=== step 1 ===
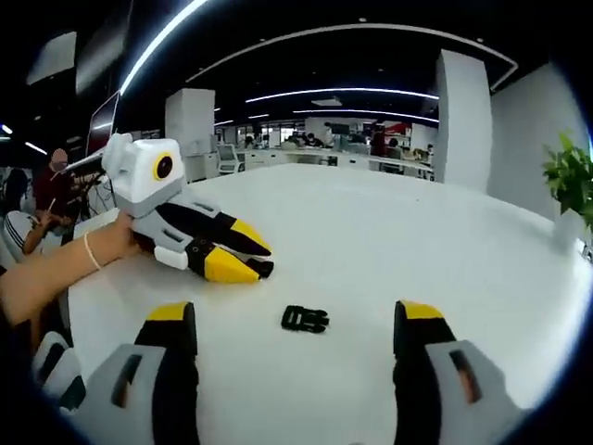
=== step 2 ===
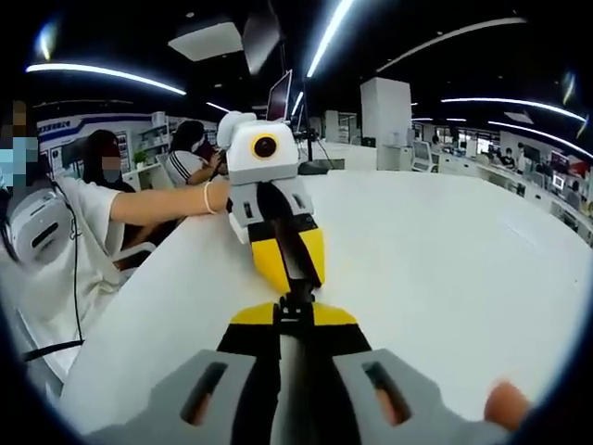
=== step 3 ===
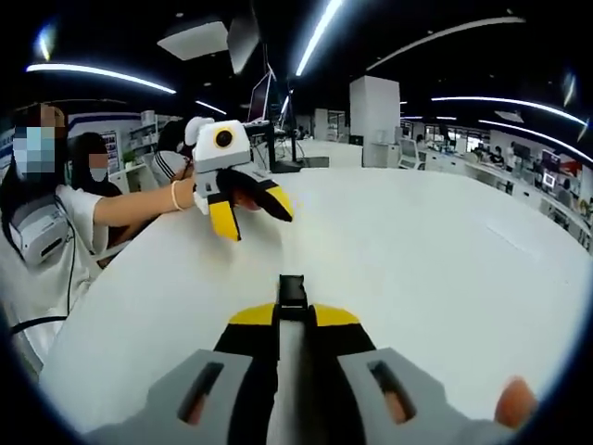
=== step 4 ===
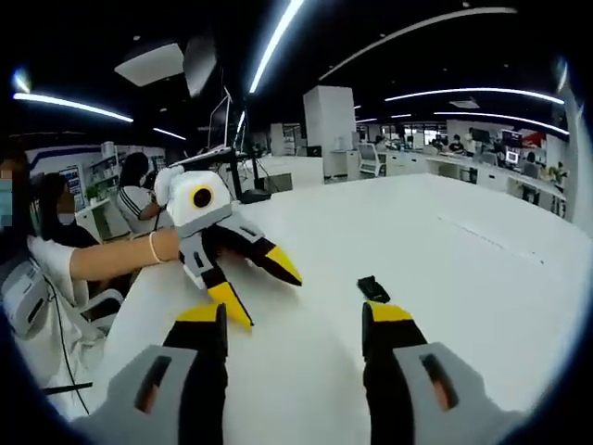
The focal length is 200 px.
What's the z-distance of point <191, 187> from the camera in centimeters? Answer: That's 19.0 centimeters.
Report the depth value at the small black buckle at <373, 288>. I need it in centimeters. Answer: The depth is 19.2 centimeters.
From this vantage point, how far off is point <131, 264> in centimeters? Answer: Roughly 24.7 centimeters from the viewpoint.
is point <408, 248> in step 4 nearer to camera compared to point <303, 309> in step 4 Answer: no
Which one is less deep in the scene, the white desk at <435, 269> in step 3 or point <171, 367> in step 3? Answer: Point <171, 367> in step 3 sits closer.
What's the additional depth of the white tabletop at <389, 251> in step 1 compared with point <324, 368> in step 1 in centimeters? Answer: Just about 13.7 centimeters.
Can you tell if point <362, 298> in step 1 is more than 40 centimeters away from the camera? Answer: no
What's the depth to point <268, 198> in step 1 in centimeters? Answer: Roughly 44.9 centimeters.
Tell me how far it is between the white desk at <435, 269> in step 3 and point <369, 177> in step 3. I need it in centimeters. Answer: I get 41.7 centimeters.
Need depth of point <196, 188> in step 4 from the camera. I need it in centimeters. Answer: Maybe 19.5 centimeters.
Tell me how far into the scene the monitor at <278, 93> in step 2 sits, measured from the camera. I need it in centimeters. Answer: The camera is 81.3 centimeters from the monitor at <278, 93> in step 2.
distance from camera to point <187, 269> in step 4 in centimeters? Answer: It's about 18.6 centimeters away.
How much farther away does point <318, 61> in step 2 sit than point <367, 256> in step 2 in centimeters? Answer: It's 282.6 centimeters deeper.
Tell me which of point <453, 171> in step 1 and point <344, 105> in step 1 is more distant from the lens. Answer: That would be point <344, 105> in step 1.
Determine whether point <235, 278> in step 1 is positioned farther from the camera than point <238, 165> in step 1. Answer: no
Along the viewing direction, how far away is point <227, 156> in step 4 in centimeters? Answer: It's roughly 80.9 centimeters from the lens.
